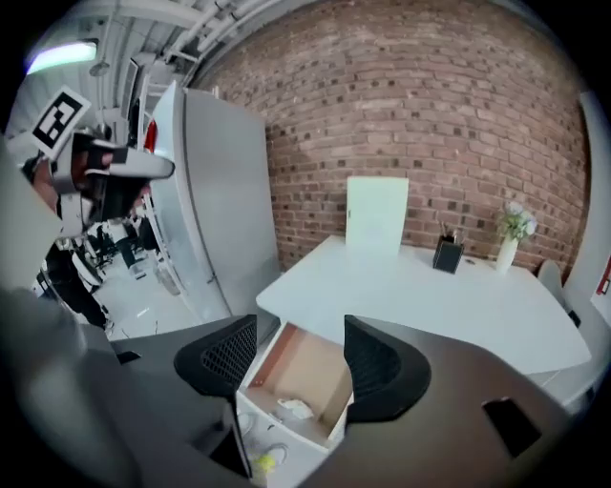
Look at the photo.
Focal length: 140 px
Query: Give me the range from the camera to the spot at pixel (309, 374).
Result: 38.0 cm
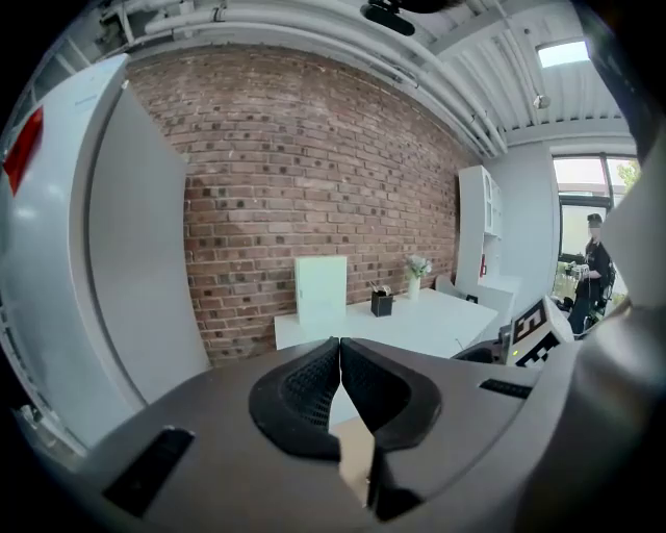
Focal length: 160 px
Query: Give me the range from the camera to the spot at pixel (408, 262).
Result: 96.0 cm
